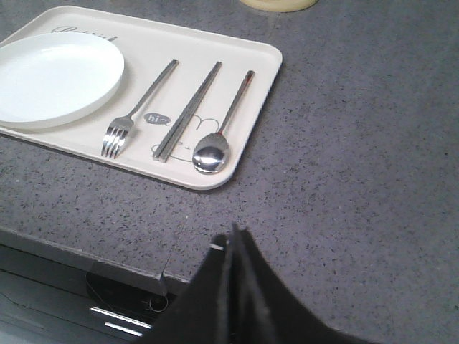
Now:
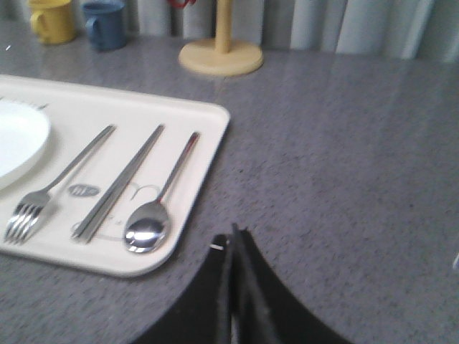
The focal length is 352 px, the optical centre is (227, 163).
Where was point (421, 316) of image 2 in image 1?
[433, 243]
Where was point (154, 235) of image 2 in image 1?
[216, 160]
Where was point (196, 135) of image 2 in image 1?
[250, 73]
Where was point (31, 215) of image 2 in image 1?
[119, 136]
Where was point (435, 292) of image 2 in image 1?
[450, 226]
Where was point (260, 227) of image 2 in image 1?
[305, 161]
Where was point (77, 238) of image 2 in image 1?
[157, 157]
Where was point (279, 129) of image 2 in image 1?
[330, 71]
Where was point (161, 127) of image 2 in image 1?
[219, 64]
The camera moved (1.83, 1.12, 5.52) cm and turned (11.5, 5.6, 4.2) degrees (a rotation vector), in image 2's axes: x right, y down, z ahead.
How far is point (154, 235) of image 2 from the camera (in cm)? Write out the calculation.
In image 1: (216, 160)
Lens distortion: small
Without the rotation = (216, 160) rotated by (-11.5, -5.6, -4.2) degrees = (183, 234)
Parallax in x = 183 − 154 = 29 px
Pixels from centre = 183 − 227 = -44 px
Depth = (focal length × move right − pixels from centre × move ahead) ÷ parallax = (352 × 1.83 − (-44) × 5.52) ÷ 29 = (644.16 − (-242.88)) ÷ 29 = 887.04 ÷ 29 = 30.6 cm
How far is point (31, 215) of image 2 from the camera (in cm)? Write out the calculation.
In image 1: (119, 136)
Lens distortion: small
Without the rotation = (119, 136) rotated by (-11.5, -5.6, -4.2) degrees = (80, 217)
Parallax in x = 80 − 31 = 49 px
Pixels from centre = 80 − 227 = -147 px
Depth = (focal length × move right − pixels from centre × move ahead) ÷ parallax = (352 × 1.83 − (-147) × 5.52) ÷ 49 = (644.16 − (-811.44)) ÷ 49 = 1455.6 ÷ 49 = 29.7 cm
